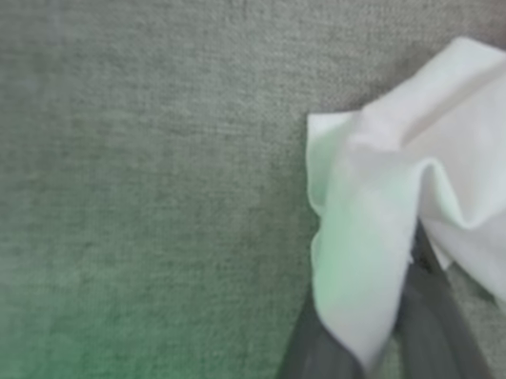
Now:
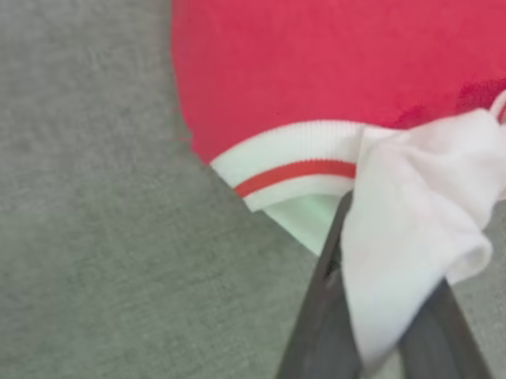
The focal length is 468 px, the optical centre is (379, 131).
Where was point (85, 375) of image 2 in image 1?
[198, 128]
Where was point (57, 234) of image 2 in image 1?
out of view
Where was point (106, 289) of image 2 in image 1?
[269, 35]
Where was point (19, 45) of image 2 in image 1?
out of view
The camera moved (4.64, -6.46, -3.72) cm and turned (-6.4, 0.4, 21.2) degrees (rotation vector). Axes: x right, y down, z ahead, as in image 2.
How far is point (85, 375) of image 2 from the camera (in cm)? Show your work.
Match in image 1: (198, 128)
Lens distortion: too large to triangulate
Depth by eye ≈ 12.4 cm
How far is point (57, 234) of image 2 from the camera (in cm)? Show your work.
Match in image 1: out of view, so can't triangulate
Depth by eye ≈ 12.9 cm
